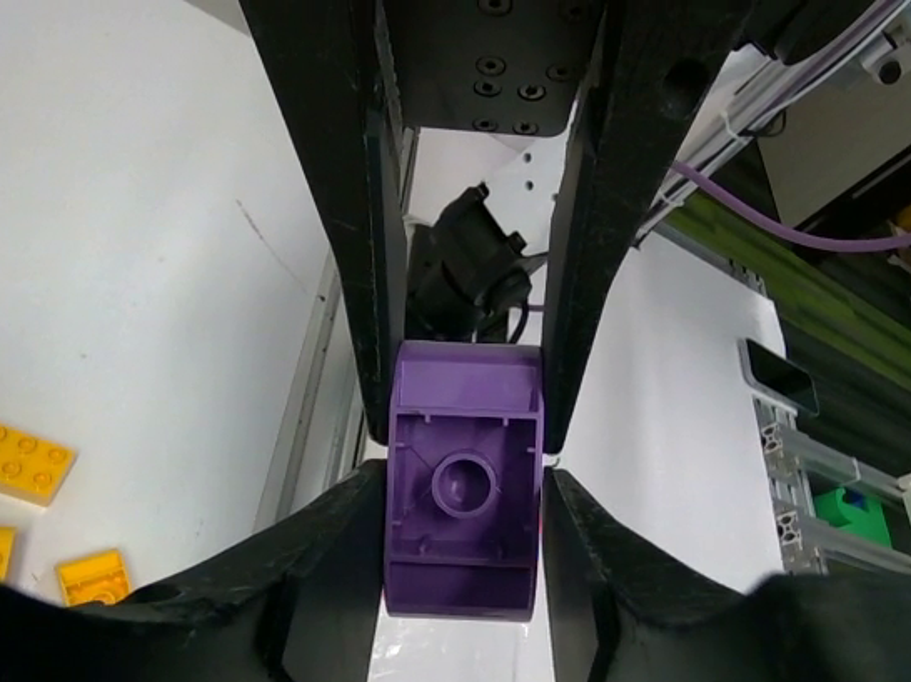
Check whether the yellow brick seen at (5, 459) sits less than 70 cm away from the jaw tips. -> Yes
